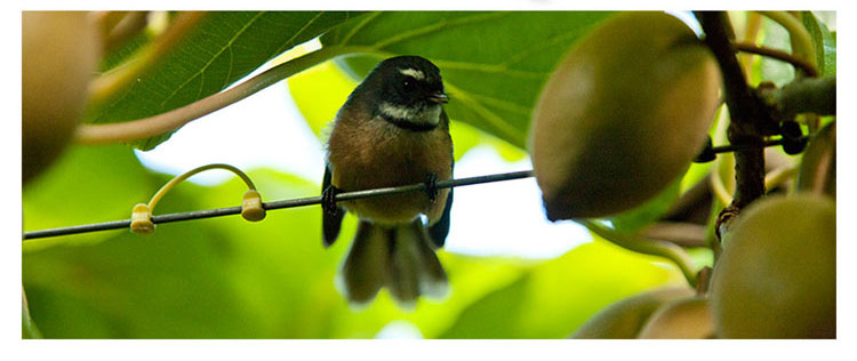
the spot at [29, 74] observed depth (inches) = 14
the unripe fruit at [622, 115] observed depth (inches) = 15
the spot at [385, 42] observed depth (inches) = 20
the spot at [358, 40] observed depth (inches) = 20
